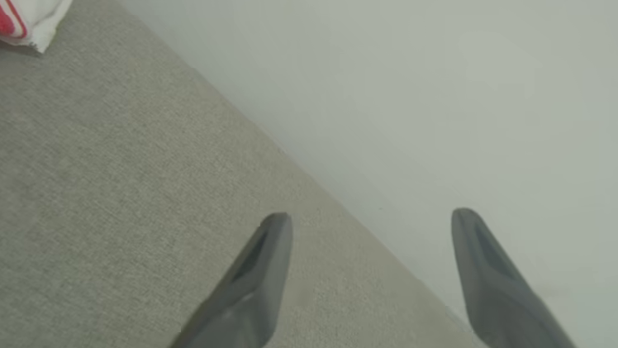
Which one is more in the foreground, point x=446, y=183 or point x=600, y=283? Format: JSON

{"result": "point x=446, y=183"}

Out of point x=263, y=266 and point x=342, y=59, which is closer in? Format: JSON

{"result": "point x=263, y=266"}

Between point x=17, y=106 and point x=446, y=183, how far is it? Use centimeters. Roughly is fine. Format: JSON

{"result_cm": 58}

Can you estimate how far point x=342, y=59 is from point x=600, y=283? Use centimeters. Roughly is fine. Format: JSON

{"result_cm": 74}

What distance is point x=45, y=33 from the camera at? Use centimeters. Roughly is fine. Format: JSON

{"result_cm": 27}

